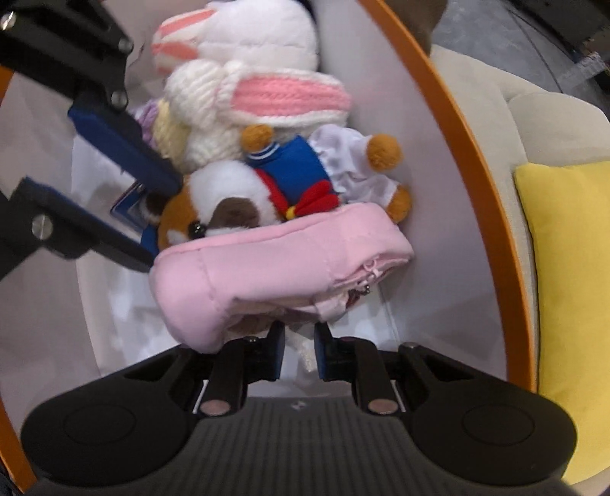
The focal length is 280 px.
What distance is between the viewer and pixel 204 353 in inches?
3.40

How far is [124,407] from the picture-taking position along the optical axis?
0.050 meters

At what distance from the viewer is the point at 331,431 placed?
0.050 m

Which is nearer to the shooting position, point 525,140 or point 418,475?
point 418,475

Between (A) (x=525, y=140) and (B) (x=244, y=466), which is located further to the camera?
(A) (x=525, y=140)

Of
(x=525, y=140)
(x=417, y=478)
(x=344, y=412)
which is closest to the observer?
(x=417, y=478)

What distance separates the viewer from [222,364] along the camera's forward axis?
0.076 meters

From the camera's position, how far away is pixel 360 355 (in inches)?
3.36

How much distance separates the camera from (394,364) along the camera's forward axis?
0.273 ft

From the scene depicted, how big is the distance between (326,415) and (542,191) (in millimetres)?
270

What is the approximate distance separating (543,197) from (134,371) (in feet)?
1.012

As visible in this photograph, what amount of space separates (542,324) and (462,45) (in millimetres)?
1355

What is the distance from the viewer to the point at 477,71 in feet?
0.905

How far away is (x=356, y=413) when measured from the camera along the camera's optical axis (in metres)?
0.055

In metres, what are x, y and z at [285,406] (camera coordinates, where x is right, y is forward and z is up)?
(-0.004, 0.057, -0.032)

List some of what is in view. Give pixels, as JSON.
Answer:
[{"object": "box", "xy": [457, 137]}]

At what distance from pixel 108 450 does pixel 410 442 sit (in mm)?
59

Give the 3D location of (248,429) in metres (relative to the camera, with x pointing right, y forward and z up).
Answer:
(-0.011, 0.050, -0.034)
